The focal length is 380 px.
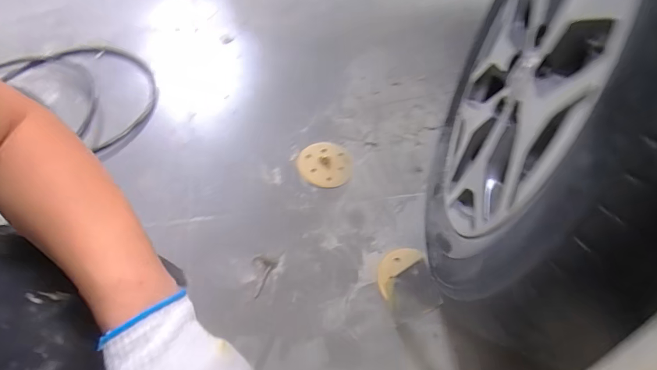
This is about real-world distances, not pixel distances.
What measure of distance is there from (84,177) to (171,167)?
0.50 m

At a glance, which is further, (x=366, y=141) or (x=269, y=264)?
(x=366, y=141)

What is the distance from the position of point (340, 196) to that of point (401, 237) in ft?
0.47

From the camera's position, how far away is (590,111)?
0.31 meters

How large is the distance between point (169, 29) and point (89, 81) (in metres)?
0.47

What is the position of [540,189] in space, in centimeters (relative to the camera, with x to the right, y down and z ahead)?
(19.2, 0.4, 34.6)

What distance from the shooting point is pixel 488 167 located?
51.8 cm

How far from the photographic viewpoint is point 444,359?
0.63 m

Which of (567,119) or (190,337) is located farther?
(567,119)

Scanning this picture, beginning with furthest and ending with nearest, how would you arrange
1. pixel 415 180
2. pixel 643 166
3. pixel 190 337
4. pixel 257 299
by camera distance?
pixel 415 180
pixel 257 299
pixel 190 337
pixel 643 166

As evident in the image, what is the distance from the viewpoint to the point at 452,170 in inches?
26.71

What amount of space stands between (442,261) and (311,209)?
0.30 metres

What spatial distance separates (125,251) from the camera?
0.968 ft

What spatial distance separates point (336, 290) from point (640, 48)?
535 millimetres

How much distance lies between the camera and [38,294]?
34.3 centimetres

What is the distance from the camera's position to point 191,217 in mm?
720

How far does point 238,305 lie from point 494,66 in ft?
1.91

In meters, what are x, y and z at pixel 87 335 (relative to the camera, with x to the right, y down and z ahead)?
(-0.213, 0.133, 0.343)

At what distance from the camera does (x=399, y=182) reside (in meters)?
0.80

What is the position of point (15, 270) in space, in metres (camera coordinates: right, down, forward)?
(-0.282, 0.077, 0.346)

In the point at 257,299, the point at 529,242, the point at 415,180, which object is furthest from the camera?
the point at 415,180

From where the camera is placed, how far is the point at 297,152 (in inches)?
32.27

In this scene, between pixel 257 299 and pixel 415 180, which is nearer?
pixel 257 299
